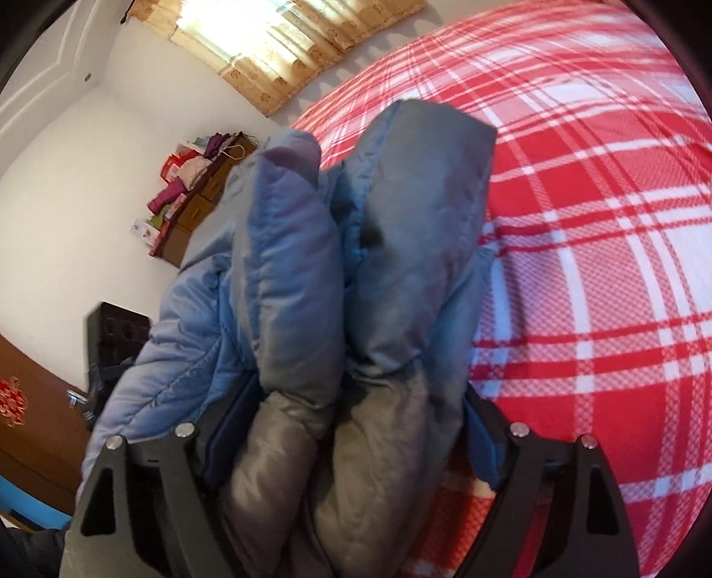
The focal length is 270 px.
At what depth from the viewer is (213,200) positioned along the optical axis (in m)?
1.70

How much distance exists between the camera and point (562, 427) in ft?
0.23

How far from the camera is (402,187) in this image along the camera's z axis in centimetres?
7.9

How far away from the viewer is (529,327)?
100mm

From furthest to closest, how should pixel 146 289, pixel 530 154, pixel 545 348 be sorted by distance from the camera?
1. pixel 146 289
2. pixel 530 154
3. pixel 545 348

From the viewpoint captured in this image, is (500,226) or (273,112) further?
(273,112)

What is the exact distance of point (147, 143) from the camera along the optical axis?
68.19 inches

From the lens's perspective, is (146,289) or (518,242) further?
(146,289)

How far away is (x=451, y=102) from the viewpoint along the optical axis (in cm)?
22.0

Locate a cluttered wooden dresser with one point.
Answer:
(195,200)

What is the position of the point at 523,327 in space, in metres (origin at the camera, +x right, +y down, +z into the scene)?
(0.078, 0.010, 0.102)

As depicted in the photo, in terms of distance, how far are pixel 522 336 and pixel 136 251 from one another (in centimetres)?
238.2

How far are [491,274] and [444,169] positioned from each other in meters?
0.07

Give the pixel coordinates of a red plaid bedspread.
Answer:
(600, 248)

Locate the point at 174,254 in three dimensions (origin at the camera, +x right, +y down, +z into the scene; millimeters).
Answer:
(-1365, -410, 1823)

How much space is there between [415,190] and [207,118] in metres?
3.01

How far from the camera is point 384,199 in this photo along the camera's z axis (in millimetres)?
81

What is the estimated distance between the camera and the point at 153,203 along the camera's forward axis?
1.68m

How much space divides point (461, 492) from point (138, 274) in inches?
91.14
